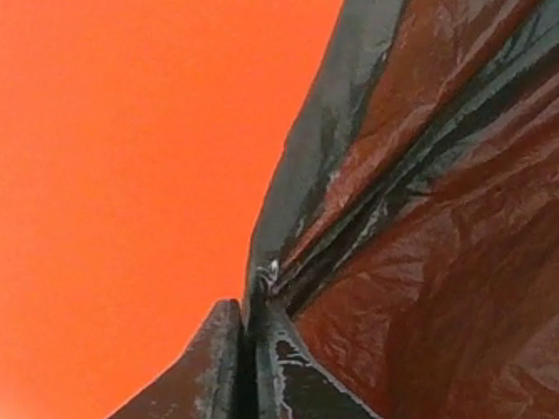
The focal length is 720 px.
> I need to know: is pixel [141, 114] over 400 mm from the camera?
No.
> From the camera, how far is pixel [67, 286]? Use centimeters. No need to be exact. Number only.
21
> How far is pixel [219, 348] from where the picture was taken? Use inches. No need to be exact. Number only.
4
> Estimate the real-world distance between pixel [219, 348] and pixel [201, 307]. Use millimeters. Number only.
73
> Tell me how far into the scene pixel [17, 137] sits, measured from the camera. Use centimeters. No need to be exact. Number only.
24
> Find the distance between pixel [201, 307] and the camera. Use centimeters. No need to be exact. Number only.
18
